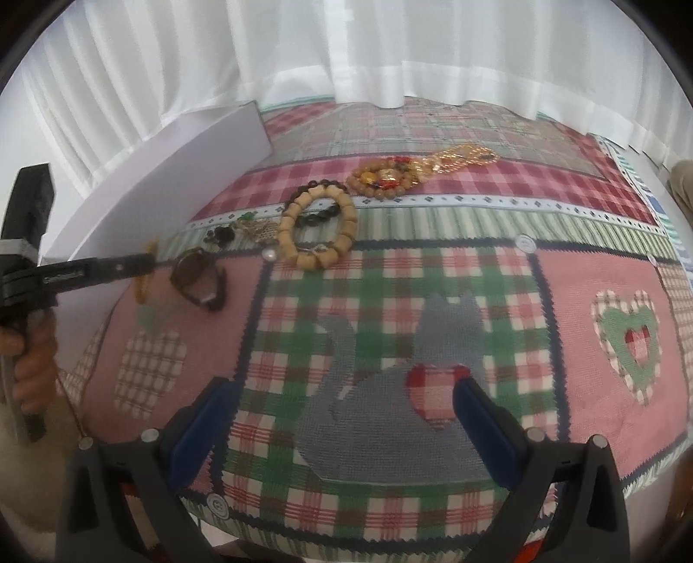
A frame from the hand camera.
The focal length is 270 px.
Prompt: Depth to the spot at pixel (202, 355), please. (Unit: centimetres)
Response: Around 20.3 centimetres

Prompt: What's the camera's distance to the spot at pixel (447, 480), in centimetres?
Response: Around 12.5 centimetres

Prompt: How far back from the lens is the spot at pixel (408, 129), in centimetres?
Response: Around 34.4 centimetres

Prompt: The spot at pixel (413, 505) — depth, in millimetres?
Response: Around 121 millimetres

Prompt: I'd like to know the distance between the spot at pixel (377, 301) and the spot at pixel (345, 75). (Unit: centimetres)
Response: Around 48.5 centimetres

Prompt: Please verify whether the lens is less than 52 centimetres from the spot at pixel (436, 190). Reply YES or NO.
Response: YES

